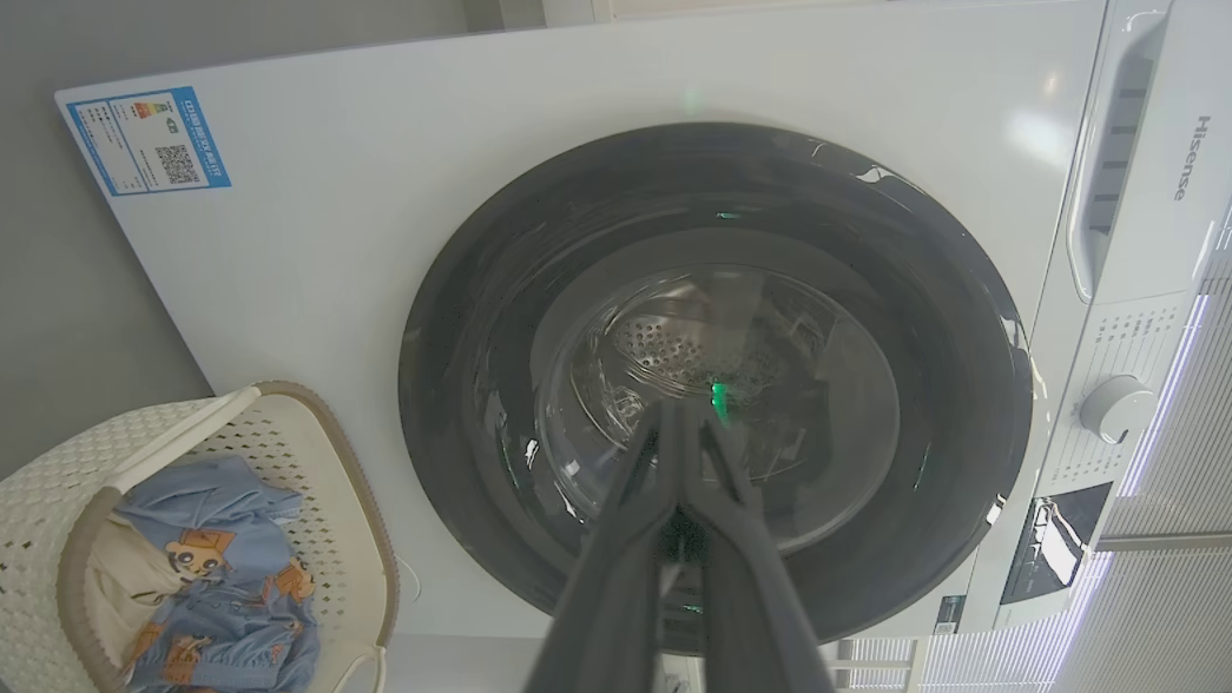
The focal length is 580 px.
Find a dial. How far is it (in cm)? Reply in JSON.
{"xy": [1113, 408], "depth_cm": 45.2}
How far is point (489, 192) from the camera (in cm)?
39.5
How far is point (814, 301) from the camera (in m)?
0.434
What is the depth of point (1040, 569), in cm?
57.0
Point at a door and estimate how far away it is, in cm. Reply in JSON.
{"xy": [712, 371], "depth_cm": 50.1}
